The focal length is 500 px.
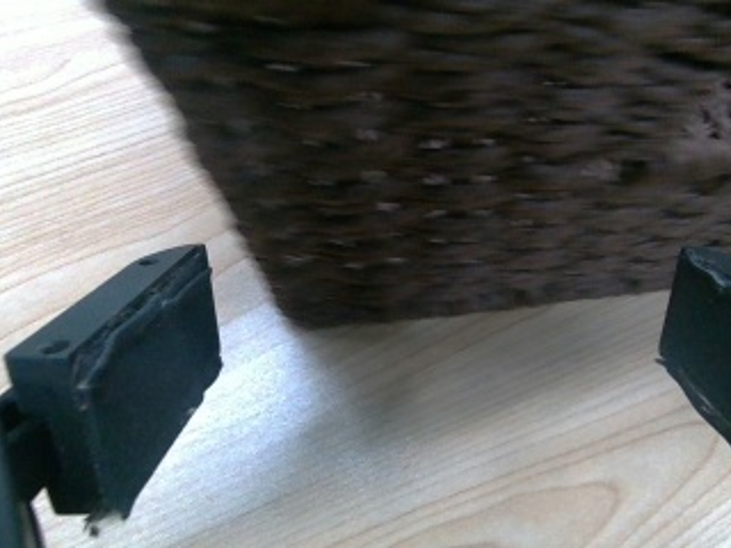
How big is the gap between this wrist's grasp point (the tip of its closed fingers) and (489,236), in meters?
0.02

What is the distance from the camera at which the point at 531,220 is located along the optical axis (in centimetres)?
11.7

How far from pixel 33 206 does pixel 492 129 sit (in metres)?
0.17

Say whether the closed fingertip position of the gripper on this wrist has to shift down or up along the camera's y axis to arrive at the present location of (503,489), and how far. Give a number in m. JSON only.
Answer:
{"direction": "down", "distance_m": 0.066}

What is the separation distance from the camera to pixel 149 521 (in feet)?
0.46

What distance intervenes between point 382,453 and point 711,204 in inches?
4.39

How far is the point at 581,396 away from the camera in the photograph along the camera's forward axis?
14.9 cm

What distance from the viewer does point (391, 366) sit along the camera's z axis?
0.16 meters

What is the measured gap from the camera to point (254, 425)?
15.1cm

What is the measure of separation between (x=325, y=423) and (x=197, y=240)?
0.08 metres

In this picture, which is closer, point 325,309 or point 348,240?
point 348,240

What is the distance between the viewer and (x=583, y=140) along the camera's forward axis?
0.310 ft

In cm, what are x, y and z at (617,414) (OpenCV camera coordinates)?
(7.8, 4.3, 14.6)

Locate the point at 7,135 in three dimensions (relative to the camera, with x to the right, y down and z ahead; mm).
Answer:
(-138, -54, 204)

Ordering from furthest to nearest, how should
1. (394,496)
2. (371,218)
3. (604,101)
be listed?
(394,496) → (371,218) → (604,101)

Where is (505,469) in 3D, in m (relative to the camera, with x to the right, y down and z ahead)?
(0.041, 0.057, 0.141)

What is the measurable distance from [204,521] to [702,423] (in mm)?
149

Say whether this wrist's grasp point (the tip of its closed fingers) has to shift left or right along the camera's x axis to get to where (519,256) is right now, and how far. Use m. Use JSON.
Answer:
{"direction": "right", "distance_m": 0.028}

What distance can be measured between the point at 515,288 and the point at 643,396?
53mm

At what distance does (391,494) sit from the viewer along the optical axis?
0.14 meters

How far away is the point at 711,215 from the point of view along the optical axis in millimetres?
121

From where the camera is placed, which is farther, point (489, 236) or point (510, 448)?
point (510, 448)

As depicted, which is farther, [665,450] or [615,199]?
[665,450]

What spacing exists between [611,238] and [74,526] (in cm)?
15.5

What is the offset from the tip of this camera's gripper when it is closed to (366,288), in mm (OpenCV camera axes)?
(-14, 9, 34)

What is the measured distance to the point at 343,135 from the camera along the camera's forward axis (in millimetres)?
90

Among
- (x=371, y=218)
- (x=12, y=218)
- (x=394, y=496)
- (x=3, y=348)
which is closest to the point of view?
(x=371, y=218)
